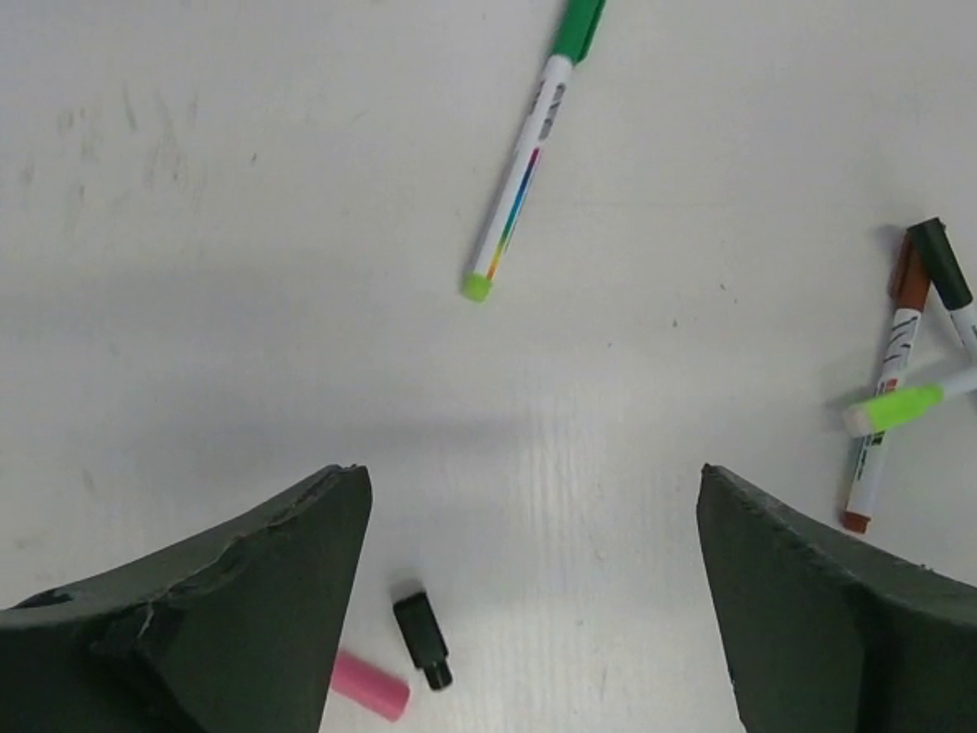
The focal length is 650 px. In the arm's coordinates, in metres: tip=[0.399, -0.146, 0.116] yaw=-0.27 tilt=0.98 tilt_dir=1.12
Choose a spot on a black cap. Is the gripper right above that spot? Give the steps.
Black cap: at (416, 619)
Where the gripper would land: (468, 470)
Gap right in the picture ≈ -0.019 m
Gap up in the picture ≈ -0.052 m
Picture right, in the arm's axes = (cos(yaw), sin(yaw)) = (cos(-0.27), sin(-0.27)) = (0.964, -0.267)
Picture up, in the arm's axes = (-sin(yaw), cos(yaw)) = (0.267, 0.964)
Move = gap right × picture right + gap up × picture up = -0.019 × (0.964, -0.267) + (-0.052) × (0.267, 0.964) = (-0.032, -0.045) m
Target = tip + move = (0.399, -0.146) + (-0.032, -0.045) = (0.367, -0.191) m
Length of the move = √((-0.032)² + (-0.045)²) = 0.055 m
Lined up (within 0.02 m)? 0.055 ≥ 0.02, so no
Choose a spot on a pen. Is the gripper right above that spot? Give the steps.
Pen: at (486, 260)
Where the gripper would land: (468, 470)
Gap right in the picture ≈ 0.004 m
Gap up in the picture ≈ 0.078 m
Picture right, in the arm's axes = (cos(yaw), sin(yaw)) = (cos(-0.27), sin(-0.27)) = (0.964, -0.267)
Picture up, in the arm's axes = (-sin(yaw), cos(yaw)) = (0.267, 0.964)
Move = gap right × picture right + gap up × picture up = 0.004 × (0.964, -0.267) + 0.078 × (0.267, 0.964) = (0.025, 0.074) m
Target = tip + move = (0.399, -0.146) + (0.025, 0.074) = (0.424, -0.072) m
Length of the move = √(0.025² + 0.074²) = 0.078 m
Lined up (within 0.02 m)? 0.078 ≥ 0.02, so no
